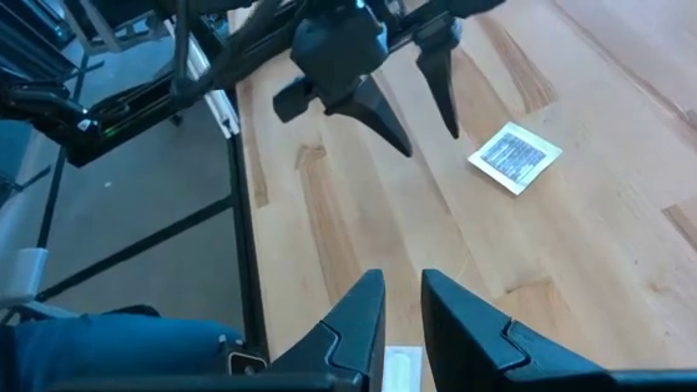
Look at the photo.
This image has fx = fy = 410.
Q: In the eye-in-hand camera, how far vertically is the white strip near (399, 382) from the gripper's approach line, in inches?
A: down 6.0 inches
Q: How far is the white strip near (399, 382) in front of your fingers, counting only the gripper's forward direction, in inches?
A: 5.3 inches
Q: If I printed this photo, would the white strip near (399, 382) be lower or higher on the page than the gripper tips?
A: lower
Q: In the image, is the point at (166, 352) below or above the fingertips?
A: below
